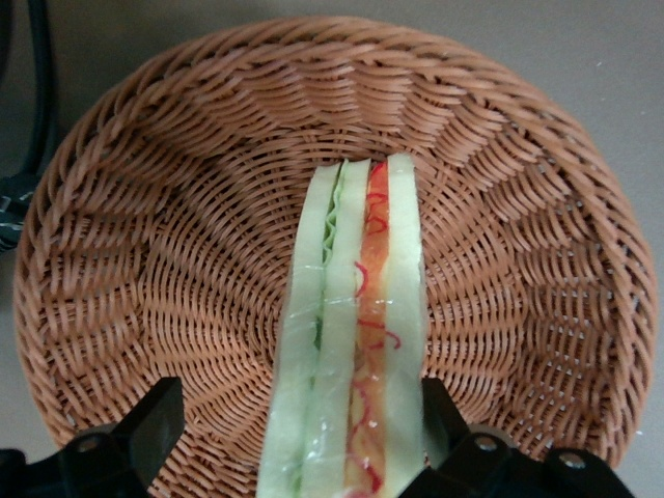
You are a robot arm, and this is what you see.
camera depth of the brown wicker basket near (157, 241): 22 cm
